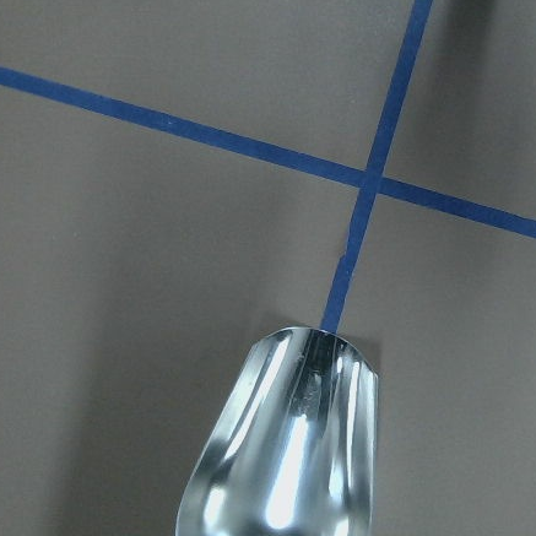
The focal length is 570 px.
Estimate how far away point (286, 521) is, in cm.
28.9
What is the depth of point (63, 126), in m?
0.318
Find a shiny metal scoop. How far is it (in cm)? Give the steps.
Position in the image: (281, 481)
Opposite edges: (209, 439), (374, 448)
Size in the image = sqrt((374 - 209)^2 + (448 - 439)^2) = 165 px
True size: about 8.8 cm
Distance from the camera = focal length * true size / size in the image = 570 * 8.8 / 165 = 30.4 cm
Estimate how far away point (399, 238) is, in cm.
32.2
